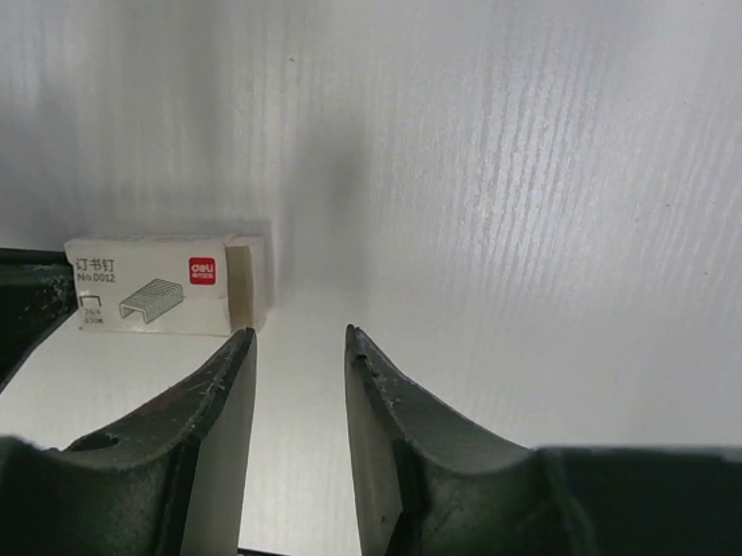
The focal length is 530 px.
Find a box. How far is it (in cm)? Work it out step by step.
Position in the image: (189, 284)
Edges: (75, 286), (264, 286)
Span in pixels = 264 - 75 = 189 px
True span ≈ 6.1 cm
Distance = focal length * true span / span in pixels = 530 * 6.1 / 189 = 17.1 cm
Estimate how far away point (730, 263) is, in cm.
15.6
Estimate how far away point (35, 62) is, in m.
0.163
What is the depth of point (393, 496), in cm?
6.8
